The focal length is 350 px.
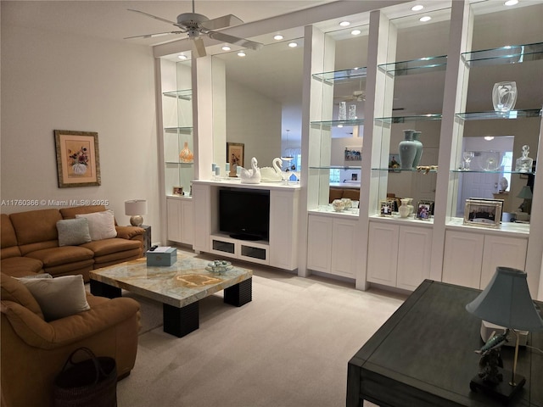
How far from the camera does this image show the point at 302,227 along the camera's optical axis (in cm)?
452

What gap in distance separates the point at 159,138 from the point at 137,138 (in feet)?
1.29

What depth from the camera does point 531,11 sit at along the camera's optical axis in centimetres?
344

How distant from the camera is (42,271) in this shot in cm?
378

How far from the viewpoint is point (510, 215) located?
3.62 metres

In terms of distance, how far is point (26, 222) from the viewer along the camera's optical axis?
4230mm

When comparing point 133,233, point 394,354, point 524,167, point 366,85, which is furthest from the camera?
point 133,233

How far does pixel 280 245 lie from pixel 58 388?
9.95ft

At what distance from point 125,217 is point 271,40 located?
3.45 m

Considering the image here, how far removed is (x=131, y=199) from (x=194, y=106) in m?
1.79

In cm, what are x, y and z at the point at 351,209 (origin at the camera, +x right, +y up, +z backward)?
(102, -8, -444)

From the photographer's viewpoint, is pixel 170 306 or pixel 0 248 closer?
pixel 170 306

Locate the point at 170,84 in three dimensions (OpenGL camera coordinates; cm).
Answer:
(-168, 199, -583)

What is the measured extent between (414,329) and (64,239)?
164 inches

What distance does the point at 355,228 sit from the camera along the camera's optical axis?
416 cm

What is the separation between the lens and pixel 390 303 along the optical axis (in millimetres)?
3783

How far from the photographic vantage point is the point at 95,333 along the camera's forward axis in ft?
7.13

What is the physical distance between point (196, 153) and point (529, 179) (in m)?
4.21

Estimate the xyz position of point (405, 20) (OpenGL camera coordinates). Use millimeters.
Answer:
(1486, 2033, -3883)

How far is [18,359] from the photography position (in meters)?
1.88

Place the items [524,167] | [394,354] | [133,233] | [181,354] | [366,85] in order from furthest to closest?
[133,233], [366,85], [524,167], [181,354], [394,354]

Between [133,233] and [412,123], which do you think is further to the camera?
[133,233]
